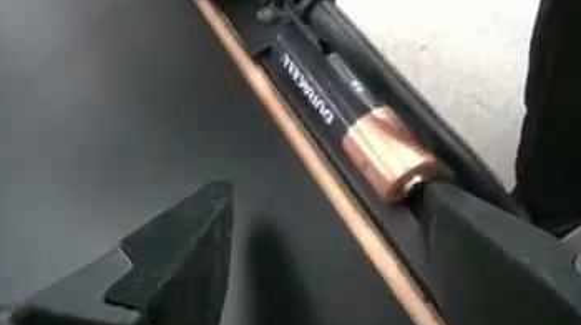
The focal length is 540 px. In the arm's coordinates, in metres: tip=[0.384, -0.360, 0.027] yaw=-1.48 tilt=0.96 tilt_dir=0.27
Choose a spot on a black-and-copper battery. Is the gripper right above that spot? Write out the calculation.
Black-and-copper battery: at (347, 121)
Where the gripper would land: (344, 238)
Error right in the image ~ 0.005 m
Error up in the image ~ 0.019 m
Image right, in the arm's axes = (cos(yaw), sin(yaw)) = (cos(-1.48), sin(-1.48)) = (0.091, -0.996)
Image up, in the arm's axes = (-sin(yaw), cos(yaw)) = (0.996, 0.091)
Move = error right * image right + error up * image up = 0.005 * (0.091, -0.996) + 0.019 * (0.996, 0.091) = (0.019, -0.003) m
Target = tip + move = (0.384, -0.360) + (0.019, -0.003) = (0.403, -0.363) m
Length of the move = sqrt(0.019**2 + (-0.003)**2) = 0.019 m
Lined up (within 0.02 m)? 0.019 < 0.02, so yes
